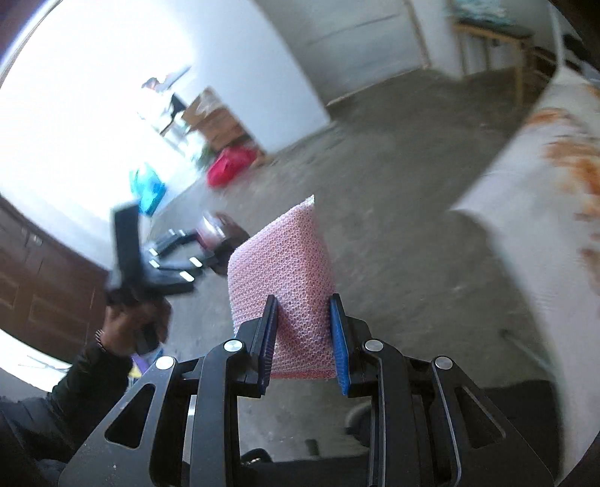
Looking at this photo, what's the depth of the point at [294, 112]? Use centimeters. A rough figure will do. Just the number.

106

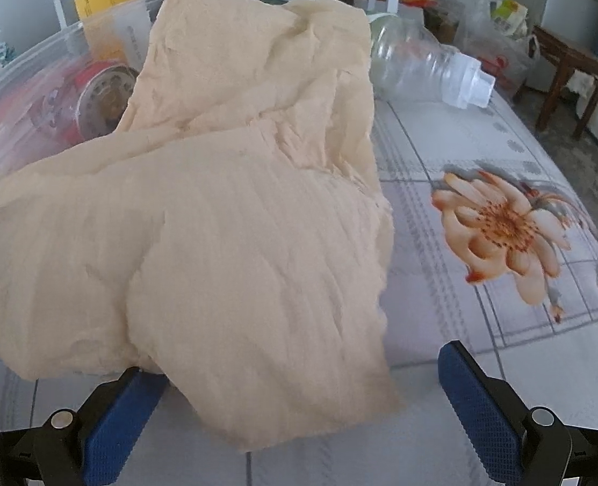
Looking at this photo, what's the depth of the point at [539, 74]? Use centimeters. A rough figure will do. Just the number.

128

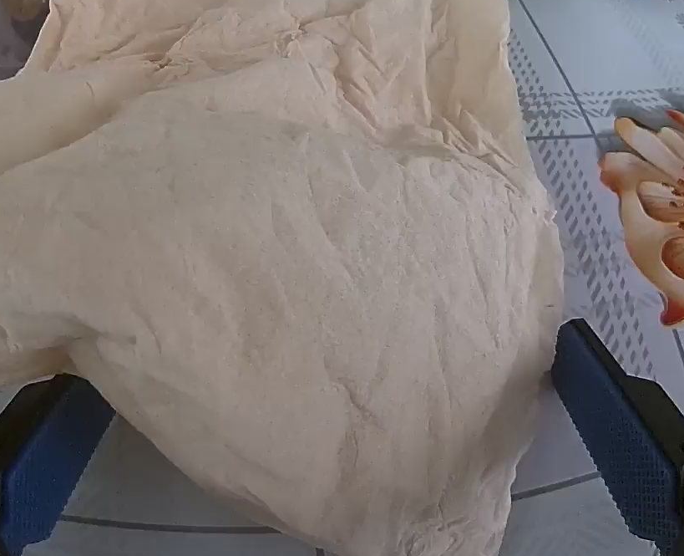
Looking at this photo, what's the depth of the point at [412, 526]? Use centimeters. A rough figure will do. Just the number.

9

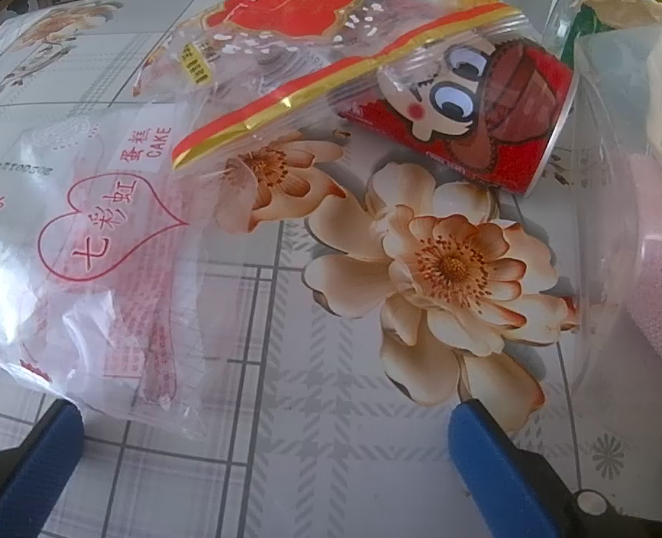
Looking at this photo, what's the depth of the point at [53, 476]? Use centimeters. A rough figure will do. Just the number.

8

